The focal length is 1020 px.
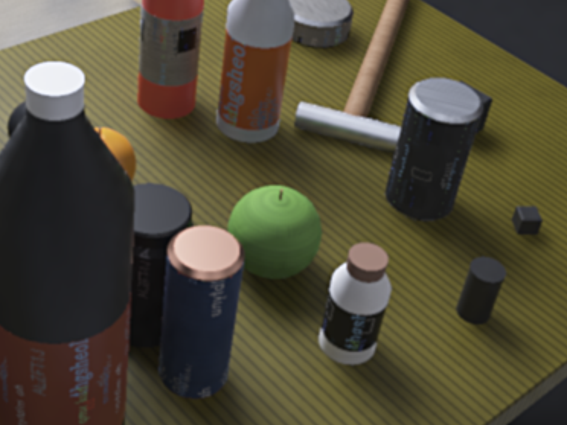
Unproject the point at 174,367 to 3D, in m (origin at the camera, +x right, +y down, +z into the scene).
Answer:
(-0.080, 0.114, 0.749)

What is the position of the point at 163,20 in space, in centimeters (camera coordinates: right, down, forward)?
(-11.3, -18.1, 95.6)

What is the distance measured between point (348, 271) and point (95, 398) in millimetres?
224

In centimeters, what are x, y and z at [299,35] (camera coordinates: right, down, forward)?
(1.8, -20.1, 115.7)

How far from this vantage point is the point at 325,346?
81.8 cm

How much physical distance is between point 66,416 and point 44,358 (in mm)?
56

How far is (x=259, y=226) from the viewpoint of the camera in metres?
0.830

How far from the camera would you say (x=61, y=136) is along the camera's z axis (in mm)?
530

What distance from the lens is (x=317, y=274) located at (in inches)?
34.97

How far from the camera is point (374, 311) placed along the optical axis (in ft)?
2.558

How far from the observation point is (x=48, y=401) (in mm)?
628

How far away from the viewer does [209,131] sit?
1.023 meters

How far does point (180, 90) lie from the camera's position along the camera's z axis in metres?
1.012

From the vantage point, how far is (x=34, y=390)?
2.041ft

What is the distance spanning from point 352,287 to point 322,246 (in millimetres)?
149
